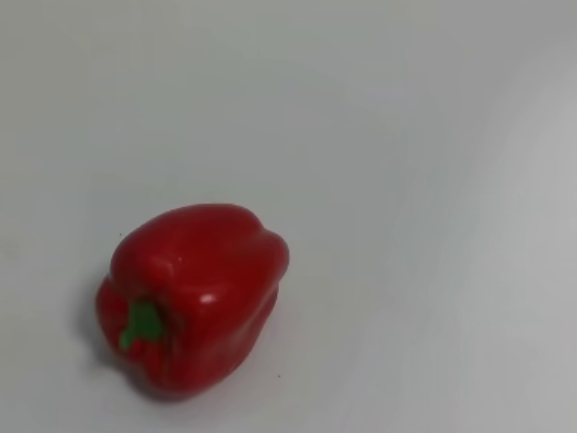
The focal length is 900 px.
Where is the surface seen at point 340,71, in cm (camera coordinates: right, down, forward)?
(3.4, -9.3, 58.0)

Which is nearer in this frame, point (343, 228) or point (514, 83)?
point (343, 228)

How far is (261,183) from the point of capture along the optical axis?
20.19 inches

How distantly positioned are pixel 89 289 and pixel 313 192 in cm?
13.6

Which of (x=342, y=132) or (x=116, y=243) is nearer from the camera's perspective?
(x=116, y=243)

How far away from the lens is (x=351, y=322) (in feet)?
1.472

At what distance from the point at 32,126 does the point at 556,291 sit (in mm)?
314

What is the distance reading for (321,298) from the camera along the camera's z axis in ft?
1.504

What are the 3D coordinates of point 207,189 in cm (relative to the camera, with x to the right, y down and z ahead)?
(-4.6, -1.5, 51.0)

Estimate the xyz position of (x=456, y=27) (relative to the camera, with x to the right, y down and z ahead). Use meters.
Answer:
(0.112, -0.126, 0.611)

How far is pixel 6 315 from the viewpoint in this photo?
1.470ft

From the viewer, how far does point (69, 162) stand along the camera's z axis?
0.521 metres

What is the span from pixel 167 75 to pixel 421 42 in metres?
0.169

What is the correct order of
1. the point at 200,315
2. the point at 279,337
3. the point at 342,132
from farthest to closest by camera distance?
the point at 342,132 > the point at 279,337 > the point at 200,315

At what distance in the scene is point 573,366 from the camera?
43.2 centimetres

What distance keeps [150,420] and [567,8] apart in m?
0.406

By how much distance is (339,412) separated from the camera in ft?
1.359

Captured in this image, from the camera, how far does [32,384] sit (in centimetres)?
42.2

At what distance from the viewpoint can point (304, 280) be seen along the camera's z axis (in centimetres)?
46.7

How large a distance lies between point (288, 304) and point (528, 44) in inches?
10.40

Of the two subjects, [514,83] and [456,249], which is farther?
[514,83]

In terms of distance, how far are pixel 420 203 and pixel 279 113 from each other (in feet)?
0.355

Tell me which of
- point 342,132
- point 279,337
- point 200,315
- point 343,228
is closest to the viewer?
point 200,315
